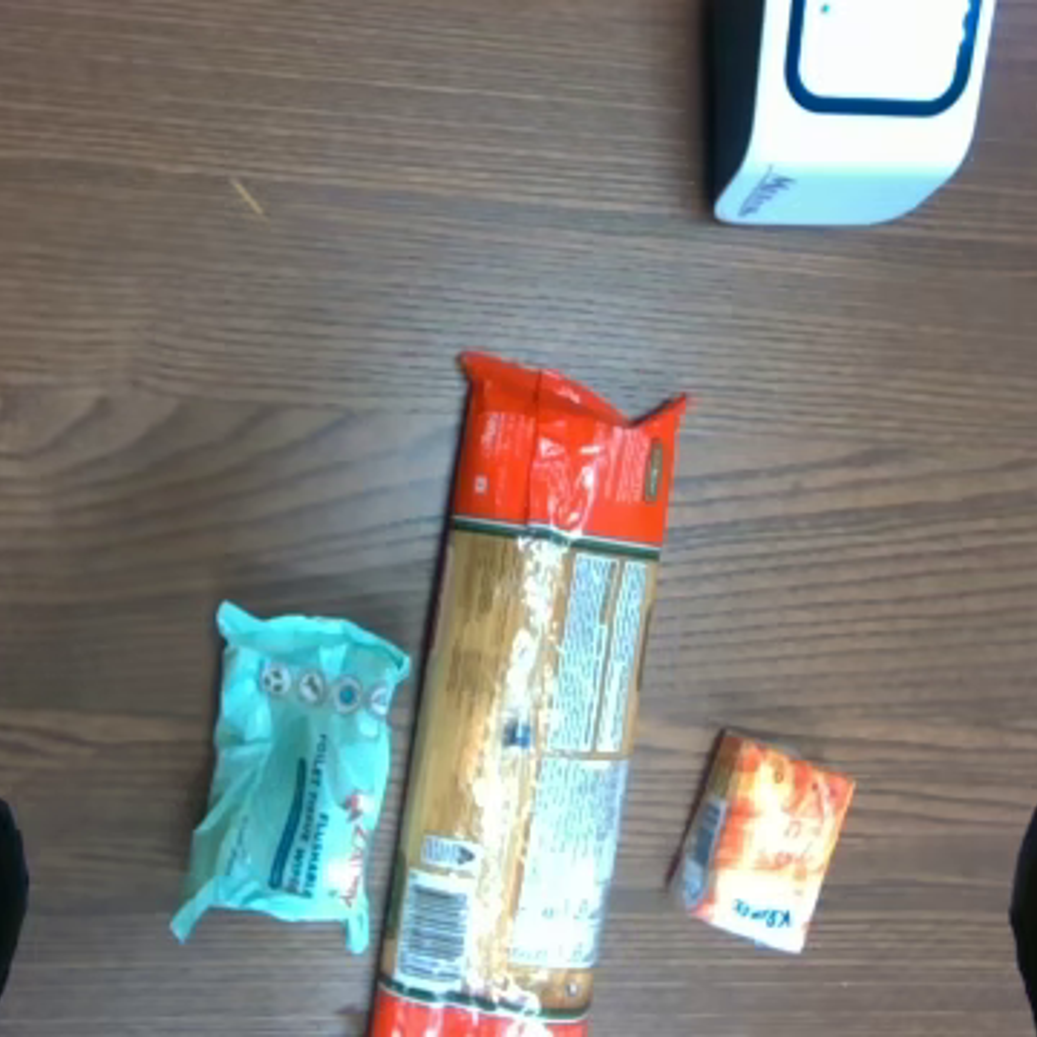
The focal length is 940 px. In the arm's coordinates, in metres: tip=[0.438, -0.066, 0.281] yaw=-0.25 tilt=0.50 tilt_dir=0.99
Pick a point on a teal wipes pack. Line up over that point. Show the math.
Teal wipes pack: at (312, 675)
Where the gripper would land: (379, 617)
Gap right in the picture ≈ -0.026 m
Gap up in the picture ≈ -0.021 m
Picture right, in the arm's axes = (cos(yaw), sin(yaw)) = (cos(-0.25), sin(-0.25)) = (0.969, -0.247)
Picture up, in the arm's axes = (-sin(yaw), cos(yaw)) = (0.247, 0.969)
Move = gap right · picture right + gap up · picture up = -0.026 · (0.969, -0.247) + (-0.021) · (0.247, 0.969) = (-0.030, -0.014) m
New position = tip + move = (0.438, -0.066) + (-0.030, -0.014) = (0.408, -0.080) m
Distance to move = √((-0.030)² + (-0.014)²) = 0.033 m
Lined up before moving (within 0.02 m)? 0.033 ≥ 0.02, so no
